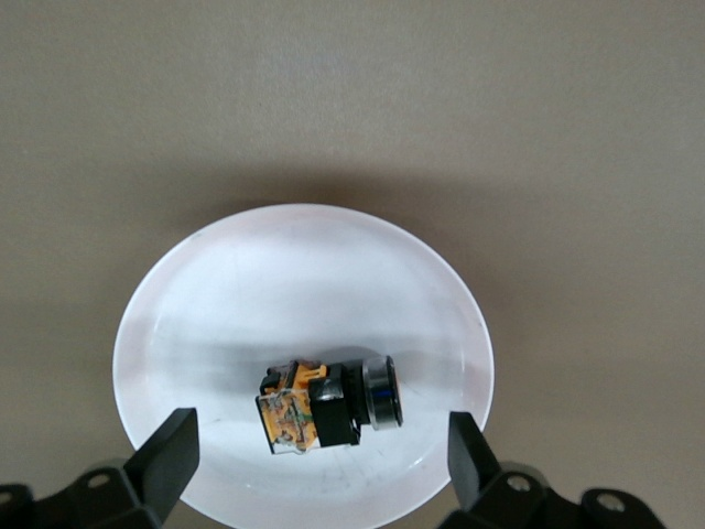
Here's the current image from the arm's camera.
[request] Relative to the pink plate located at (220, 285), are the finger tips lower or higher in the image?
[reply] The finger tips are lower in the image.
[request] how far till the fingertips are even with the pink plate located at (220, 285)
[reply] Around 4.7 centimeters to go.
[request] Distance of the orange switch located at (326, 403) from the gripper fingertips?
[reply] Close to 3.0 centimeters.
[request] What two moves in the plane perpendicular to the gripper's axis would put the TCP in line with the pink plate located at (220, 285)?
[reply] The gripper should go 5.3 centimeters to the left and 4.5 centimeters up.
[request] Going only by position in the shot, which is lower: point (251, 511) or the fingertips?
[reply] Point (251, 511) is lower in the shot.
